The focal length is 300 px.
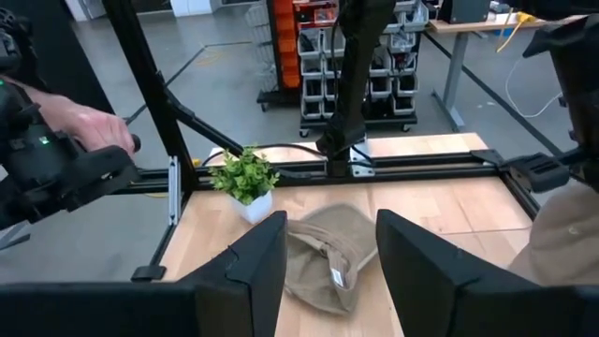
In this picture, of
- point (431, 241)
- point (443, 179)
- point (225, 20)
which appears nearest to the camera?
point (431, 241)

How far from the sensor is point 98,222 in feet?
6.222

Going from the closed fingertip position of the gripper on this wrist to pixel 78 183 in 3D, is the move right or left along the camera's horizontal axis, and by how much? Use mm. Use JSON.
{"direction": "left", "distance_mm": 210}

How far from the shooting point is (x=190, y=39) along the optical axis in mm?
4699

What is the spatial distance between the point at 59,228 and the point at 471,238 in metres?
2.273

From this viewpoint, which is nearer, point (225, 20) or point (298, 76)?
point (298, 76)

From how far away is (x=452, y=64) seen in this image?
2381mm

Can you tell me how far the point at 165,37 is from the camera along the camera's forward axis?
16.048 feet

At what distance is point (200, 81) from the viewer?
3510 millimetres

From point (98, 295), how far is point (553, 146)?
2.686 meters

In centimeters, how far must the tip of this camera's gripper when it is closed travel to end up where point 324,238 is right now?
47.9

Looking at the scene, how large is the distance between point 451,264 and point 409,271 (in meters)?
0.015

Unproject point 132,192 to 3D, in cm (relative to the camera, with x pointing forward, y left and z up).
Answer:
(76.0, 42.5, -5.5)

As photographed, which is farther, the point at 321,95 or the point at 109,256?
the point at 321,95

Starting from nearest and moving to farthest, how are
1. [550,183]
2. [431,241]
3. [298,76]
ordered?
[431,241]
[550,183]
[298,76]

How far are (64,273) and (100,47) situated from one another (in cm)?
460.3

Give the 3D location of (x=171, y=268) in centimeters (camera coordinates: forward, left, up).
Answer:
(57.5, 24.6, -18.6)

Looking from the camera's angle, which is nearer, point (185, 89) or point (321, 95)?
point (321, 95)

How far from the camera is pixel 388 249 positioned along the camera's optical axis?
0.092 m

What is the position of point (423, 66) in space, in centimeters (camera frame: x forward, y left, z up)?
(331.7, -135.2, 114.1)

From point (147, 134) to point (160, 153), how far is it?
399 mm

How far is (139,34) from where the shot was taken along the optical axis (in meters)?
0.534

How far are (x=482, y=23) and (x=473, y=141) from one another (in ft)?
5.226

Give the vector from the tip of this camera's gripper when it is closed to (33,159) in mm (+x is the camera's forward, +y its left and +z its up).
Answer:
(152, 244, 28)

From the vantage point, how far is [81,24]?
190.75 inches

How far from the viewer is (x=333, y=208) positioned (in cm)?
62.4

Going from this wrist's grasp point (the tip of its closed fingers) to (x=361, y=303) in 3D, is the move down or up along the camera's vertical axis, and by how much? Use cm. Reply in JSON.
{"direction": "down", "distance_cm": 19.6}
